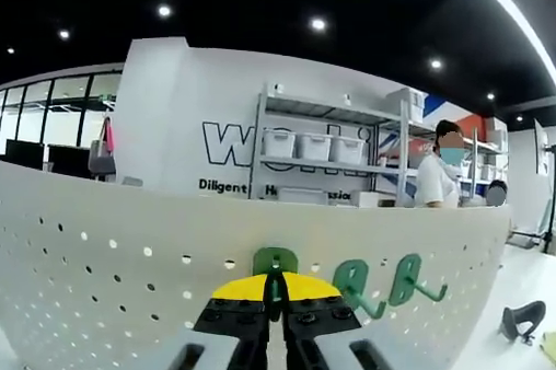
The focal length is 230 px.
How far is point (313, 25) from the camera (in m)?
2.10
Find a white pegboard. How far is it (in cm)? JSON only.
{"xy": [93, 269], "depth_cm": 11.2}
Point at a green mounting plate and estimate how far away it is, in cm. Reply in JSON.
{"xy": [270, 258], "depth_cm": 11.9}
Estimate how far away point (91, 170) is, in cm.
186.9
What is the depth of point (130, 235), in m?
0.12
